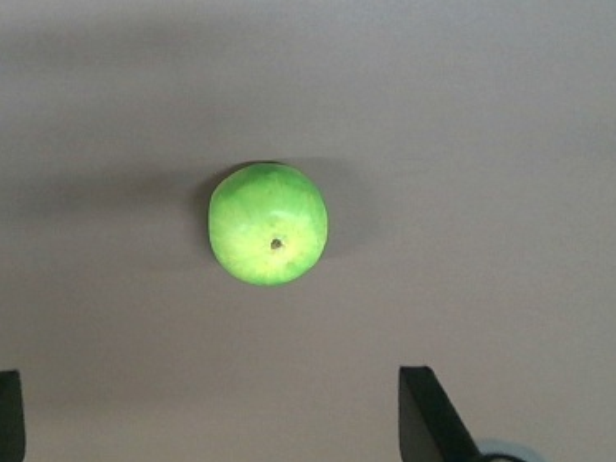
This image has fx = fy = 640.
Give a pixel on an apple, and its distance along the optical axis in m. (x=266, y=221), 0.393 m
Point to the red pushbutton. No red pushbutton in view.
